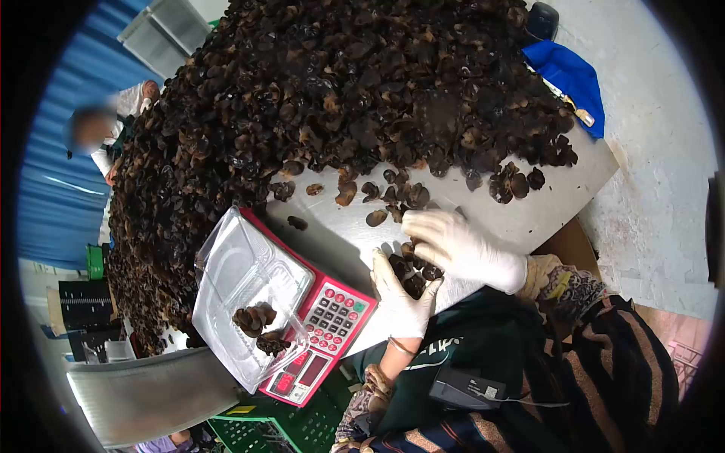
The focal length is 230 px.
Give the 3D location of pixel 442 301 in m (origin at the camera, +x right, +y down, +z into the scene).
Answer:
(0.120, 0.119, 0.358)

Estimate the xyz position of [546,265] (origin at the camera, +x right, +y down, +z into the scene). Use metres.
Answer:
(0.247, 0.050, 0.252)

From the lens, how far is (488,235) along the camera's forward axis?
1.140 feet

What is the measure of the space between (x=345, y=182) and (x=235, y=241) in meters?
0.225

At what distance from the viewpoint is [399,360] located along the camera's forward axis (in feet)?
1.031

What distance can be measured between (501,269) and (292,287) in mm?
296

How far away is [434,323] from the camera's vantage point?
0.395 meters

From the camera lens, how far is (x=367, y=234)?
16.07 inches

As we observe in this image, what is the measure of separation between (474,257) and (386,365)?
8.36 inches

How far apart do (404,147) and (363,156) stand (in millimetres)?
78

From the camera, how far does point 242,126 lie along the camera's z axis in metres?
0.378

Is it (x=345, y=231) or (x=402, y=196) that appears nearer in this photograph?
(x=402, y=196)

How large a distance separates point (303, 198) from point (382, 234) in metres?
0.178

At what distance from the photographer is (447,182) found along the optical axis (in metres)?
0.377

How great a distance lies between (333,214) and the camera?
0.430 metres

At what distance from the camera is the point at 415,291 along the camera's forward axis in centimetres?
35.3

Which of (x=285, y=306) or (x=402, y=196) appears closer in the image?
(x=285, y=306)

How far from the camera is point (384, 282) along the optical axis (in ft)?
1.138

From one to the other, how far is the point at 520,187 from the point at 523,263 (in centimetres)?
14.1

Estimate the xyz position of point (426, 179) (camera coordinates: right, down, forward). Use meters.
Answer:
(0.098, -0.087, 0.385)
